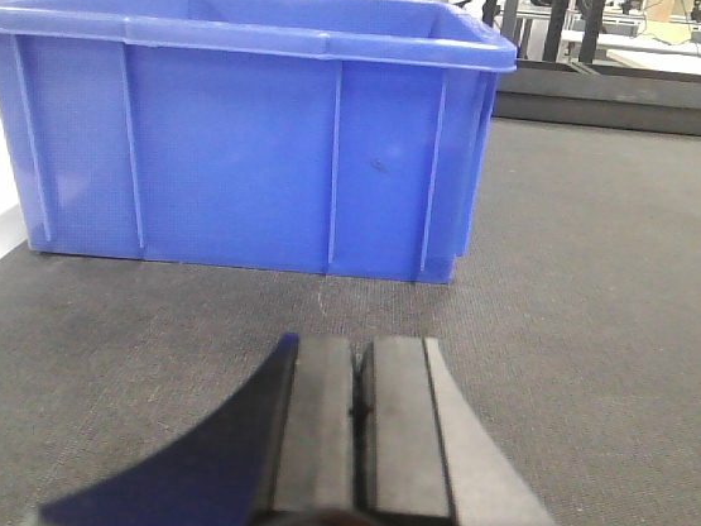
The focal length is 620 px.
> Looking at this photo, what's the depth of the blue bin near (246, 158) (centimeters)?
The blue bin near (246, 158) sits about 42cm away.
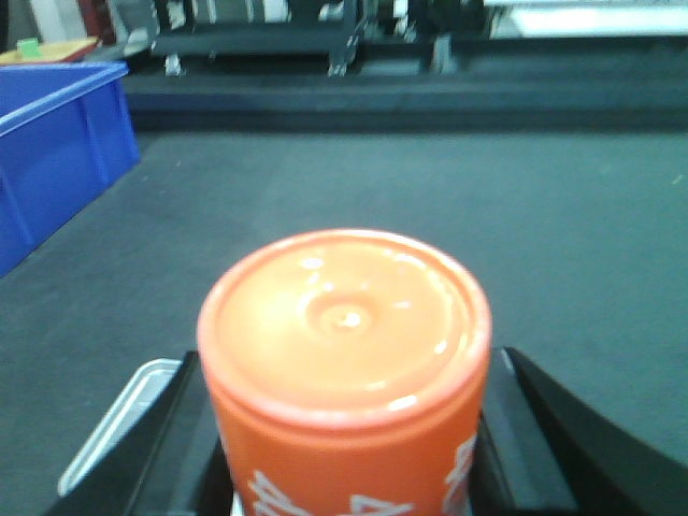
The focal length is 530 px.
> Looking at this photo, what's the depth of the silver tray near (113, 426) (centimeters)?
The silver tray near (113, 426) sits about 45cm away.
